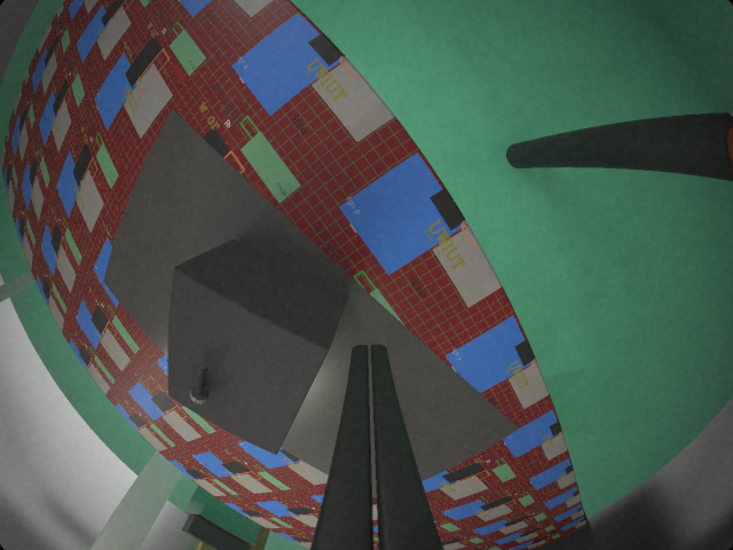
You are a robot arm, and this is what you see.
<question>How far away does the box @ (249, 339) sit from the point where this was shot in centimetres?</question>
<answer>~15.3 cm.</answer>
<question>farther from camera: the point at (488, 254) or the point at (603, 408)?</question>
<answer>The point at (603, 408).</answer>
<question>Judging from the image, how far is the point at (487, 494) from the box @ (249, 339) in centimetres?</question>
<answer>~42.7 cm.</answer>
